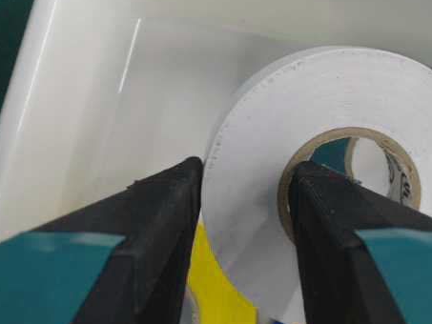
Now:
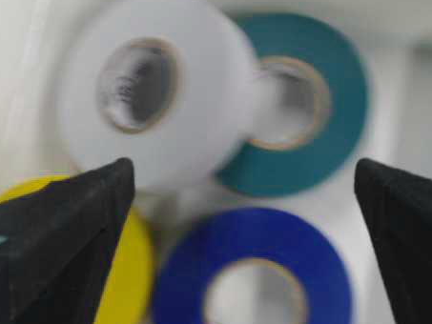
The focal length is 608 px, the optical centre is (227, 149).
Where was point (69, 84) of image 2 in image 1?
[167, 118]
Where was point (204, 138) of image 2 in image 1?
hidden
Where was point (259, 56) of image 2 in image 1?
hidden
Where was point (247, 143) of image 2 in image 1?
hidden
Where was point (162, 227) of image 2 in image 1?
hidden
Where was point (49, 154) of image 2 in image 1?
hidden
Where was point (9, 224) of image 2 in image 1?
on the gripper
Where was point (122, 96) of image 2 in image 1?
hidden
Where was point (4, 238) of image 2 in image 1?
on the gripper
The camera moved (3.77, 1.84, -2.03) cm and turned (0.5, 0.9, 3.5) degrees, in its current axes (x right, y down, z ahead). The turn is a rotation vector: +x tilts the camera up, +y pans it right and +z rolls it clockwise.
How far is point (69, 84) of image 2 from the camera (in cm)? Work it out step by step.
In image 1: (167, 118)
Lens distortion: small
With the camera's turn undone = (167, 118) rotated by (-0.5, -0.9, -3.5) degrees = (156, 127)
Shift in x = 156 - 69 = 87 px
Pixels from centre = 156 - 227 = -71 px
Depth = (focal length * move right - pixels from centre * move ahead) / shift = (608 * 3.77 - (-71) * (-2.03)) / 87 = (2292.16 - 144.13) / 87 = 2148.03 / 87 = 24.7 cm
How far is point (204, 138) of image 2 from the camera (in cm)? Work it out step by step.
In image 1: hidden, so can't triangulate
Depth: about 20.4 cm
